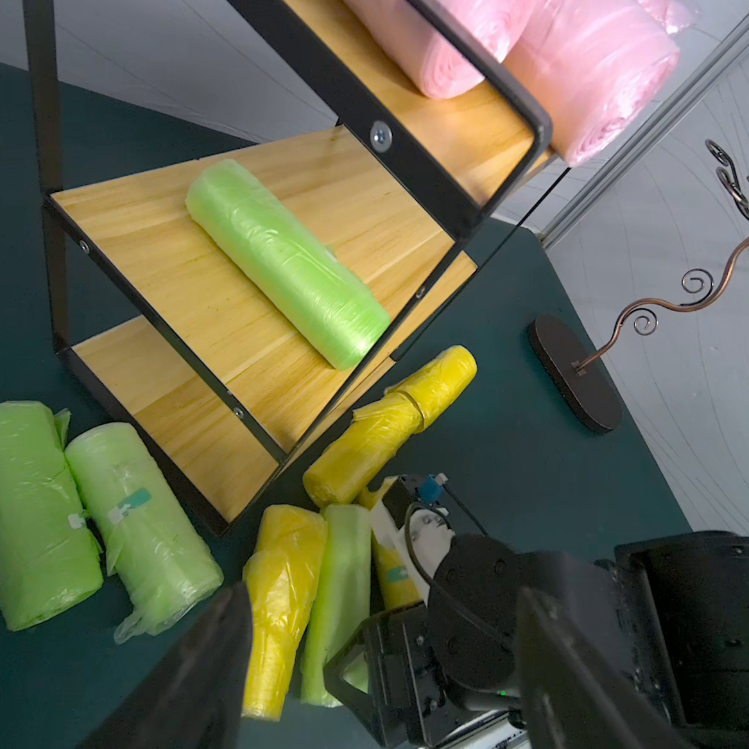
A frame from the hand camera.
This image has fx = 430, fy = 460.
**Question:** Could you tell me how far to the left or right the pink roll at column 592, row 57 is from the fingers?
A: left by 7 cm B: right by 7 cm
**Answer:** B

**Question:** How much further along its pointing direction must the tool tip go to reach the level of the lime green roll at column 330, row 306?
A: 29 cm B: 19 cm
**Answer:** B

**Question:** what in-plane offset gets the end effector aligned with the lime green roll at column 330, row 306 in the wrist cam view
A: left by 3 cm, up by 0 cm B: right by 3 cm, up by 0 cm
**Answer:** A

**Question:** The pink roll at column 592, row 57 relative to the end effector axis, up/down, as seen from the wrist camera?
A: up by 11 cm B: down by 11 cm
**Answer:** A

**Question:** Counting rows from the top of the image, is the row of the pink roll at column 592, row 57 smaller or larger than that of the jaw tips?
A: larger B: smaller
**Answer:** B

